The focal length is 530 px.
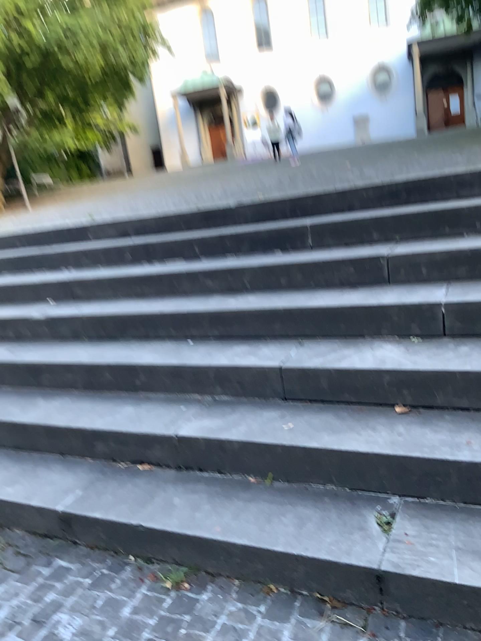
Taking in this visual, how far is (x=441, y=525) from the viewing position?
1490 millimetres

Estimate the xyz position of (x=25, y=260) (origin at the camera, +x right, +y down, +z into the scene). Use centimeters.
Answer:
(-150, -37, 374)

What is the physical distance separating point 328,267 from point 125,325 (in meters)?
1.07

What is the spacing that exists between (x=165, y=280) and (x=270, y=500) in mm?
1573

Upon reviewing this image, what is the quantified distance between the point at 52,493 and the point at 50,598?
425 mm

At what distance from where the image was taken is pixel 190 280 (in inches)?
114

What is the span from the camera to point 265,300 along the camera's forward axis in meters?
2.55

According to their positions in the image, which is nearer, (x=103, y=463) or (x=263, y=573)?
(x=263, y=573)

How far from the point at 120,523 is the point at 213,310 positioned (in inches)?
44.2

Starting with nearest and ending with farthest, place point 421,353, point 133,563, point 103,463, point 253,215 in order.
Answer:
point 133,563, point 421,353, point 103,463, point 253,215

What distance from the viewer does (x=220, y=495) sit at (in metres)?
1.78

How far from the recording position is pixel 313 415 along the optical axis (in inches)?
76.2

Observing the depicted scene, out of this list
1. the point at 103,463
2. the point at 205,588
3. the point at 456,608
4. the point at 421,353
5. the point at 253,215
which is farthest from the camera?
the point at 253,215

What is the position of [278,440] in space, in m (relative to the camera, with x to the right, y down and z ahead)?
(0.13, 0.44, 1.83)

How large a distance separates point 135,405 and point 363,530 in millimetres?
1119

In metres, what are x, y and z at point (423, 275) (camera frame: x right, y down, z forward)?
(0.81, -0.17, 2.34)

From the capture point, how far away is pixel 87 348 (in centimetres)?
266

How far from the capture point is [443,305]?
2121 millimetres

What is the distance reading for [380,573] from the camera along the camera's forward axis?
1396 millimetres

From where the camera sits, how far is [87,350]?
8.63 ft

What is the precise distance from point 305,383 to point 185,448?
523mm

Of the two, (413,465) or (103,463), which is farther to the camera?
(103,463)
